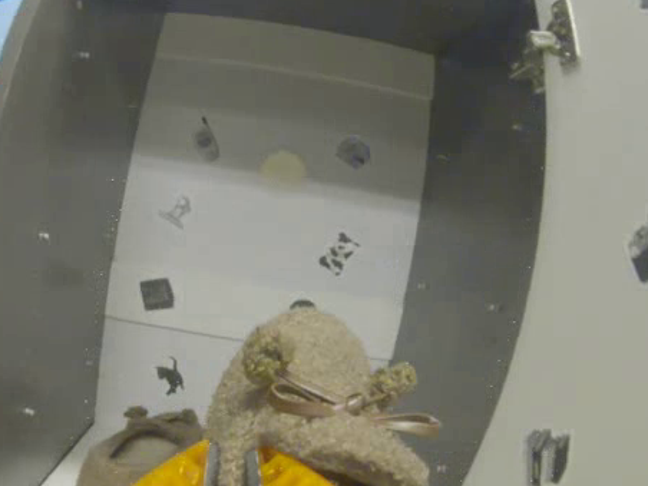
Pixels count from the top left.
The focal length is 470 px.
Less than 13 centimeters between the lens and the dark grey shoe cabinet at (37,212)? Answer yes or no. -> no
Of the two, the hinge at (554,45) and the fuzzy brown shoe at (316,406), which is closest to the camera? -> the fuzzy brown shoe
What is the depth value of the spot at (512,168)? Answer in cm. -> ~34.8 centimeters
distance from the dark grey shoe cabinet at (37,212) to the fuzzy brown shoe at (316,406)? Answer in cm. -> ~26.6 centimeters
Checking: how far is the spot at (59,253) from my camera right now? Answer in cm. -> ~34.4 centimeters
